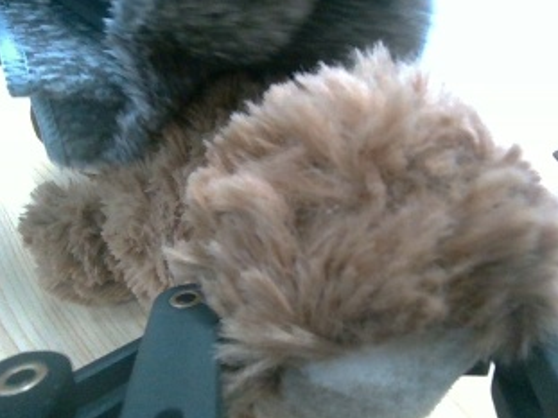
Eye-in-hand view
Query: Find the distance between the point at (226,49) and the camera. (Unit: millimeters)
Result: The depth is 127 millimeters.
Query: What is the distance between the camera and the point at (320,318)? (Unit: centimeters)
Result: 6.3 centimeters, roughly.
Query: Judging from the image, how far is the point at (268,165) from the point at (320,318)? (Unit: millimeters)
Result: That's roughly 29 millimeters.
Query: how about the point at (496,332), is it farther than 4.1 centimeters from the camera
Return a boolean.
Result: True
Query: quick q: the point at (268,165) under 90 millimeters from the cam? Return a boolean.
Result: True
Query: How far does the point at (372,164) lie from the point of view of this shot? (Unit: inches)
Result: The point at (372,164) sits about 2.7 inches away.
